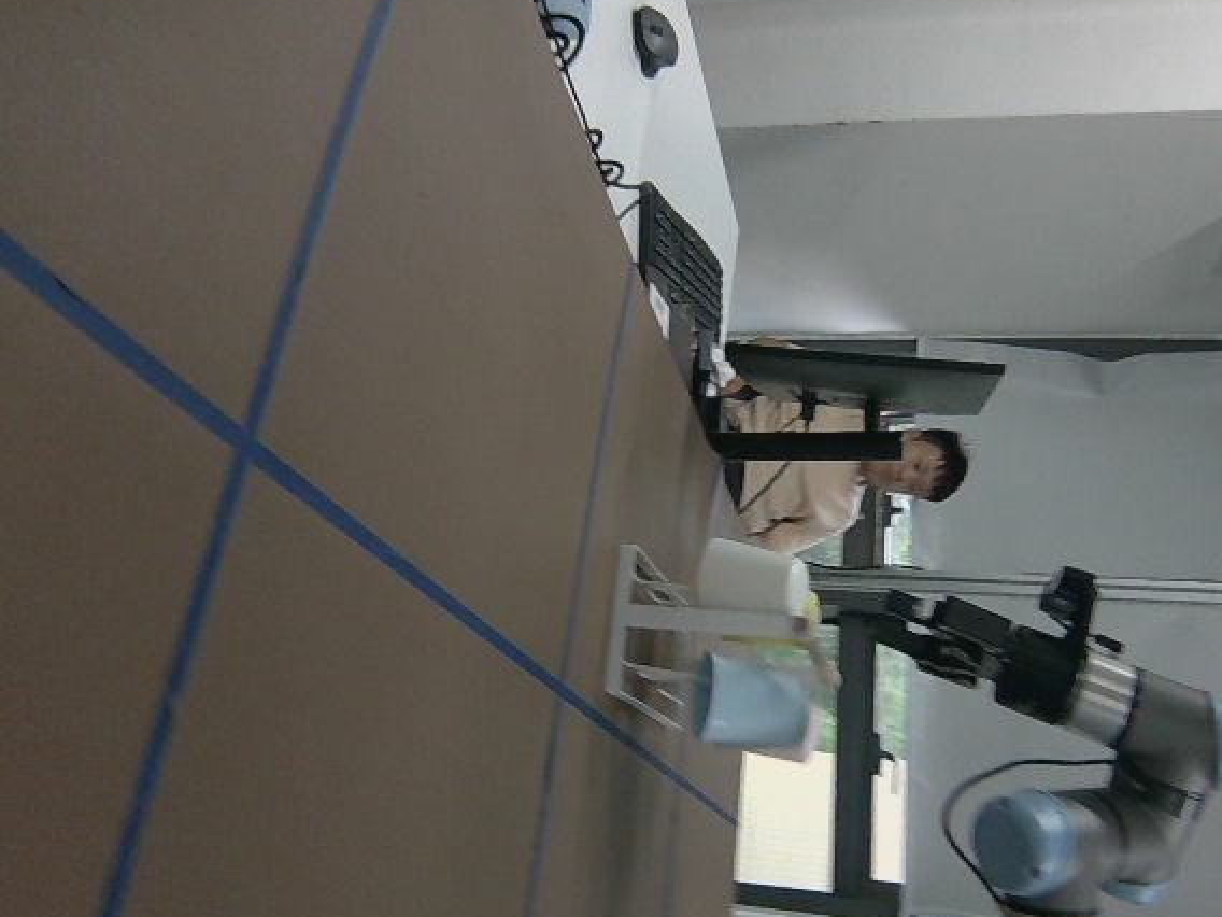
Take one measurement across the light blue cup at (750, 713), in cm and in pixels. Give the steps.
Actual span: about 7.2 cm
Edge pixels: (745, 748), (759, 665)
Span in pixels = sqrt((759 - 745)^2 + (748 - 665)^2) = 84 px
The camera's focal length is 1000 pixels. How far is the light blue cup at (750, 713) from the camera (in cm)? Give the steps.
Distance from the camera = focal length * actual span / span in pixels = 1000 * 7.2 / 84 = 85.7 cm
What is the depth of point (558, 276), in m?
0.73
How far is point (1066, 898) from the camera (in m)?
0.78
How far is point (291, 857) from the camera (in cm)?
44.2
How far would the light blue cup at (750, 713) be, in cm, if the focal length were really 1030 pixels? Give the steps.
Distance from the camera = focal length * actual span / span in pixels = 1030 * 7.2 / 84 = 88.3 cm
